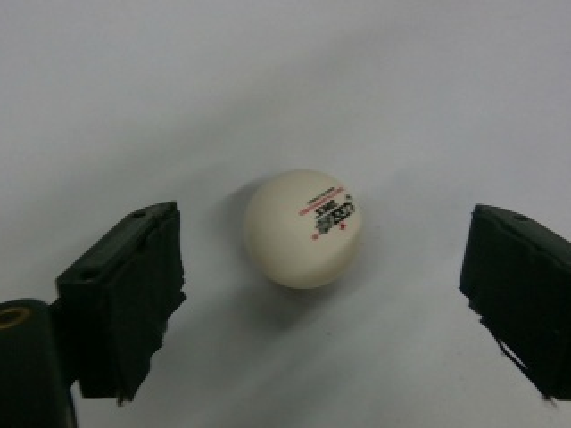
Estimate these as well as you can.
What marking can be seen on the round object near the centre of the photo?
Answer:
It bears printed lettering in black and red.
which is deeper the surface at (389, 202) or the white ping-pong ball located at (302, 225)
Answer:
The surface at (389, 202)
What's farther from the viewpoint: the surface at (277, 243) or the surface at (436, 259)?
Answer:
The surface at (436, 259)
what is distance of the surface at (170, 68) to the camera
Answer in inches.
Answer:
6 inches
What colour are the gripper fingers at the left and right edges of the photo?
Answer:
The gripper fingers are black.
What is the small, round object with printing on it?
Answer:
A ping-pong ball
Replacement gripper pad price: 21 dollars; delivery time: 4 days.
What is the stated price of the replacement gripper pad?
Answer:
21 dollars
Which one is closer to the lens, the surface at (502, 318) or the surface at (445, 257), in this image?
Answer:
The surface at (502, 318)
